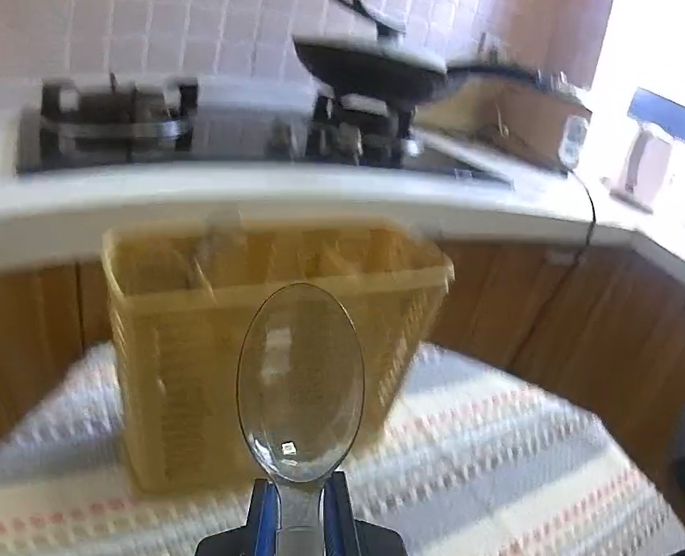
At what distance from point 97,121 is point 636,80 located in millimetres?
1621

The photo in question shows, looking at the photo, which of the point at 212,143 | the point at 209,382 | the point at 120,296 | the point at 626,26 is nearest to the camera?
the point at 120,296

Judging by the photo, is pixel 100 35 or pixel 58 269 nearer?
pixel 58 269

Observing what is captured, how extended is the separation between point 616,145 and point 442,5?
2.654ft

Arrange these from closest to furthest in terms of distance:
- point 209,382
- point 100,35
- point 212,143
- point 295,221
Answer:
1. point 209,382
2. point 295,221
3. point 212,143
4. point 100,35

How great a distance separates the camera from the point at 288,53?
0.98 meters

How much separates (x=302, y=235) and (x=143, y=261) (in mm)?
94

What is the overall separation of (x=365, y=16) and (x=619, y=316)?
2.649ft

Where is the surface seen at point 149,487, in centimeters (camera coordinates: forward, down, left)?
(25.2, 11.8, 11.2)

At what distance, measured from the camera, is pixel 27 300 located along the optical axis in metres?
0.36

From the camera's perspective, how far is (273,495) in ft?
0.35

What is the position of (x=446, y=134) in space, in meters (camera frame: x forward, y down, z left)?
(1.165, -0.355, -0.253)

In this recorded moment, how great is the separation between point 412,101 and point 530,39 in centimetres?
84.6

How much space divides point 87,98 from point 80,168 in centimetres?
22.1

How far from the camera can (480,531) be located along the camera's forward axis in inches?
11.42

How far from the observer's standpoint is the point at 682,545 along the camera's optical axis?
304 mm

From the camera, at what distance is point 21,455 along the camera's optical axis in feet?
0.83

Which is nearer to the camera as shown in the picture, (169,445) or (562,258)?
(169,445)

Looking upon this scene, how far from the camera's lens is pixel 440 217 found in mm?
585

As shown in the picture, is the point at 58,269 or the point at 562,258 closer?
the point at 58,269

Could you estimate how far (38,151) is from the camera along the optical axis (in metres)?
0.45

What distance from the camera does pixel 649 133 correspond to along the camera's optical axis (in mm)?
1120

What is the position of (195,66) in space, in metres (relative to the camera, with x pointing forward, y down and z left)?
(0.889, -0.428, 0.275)
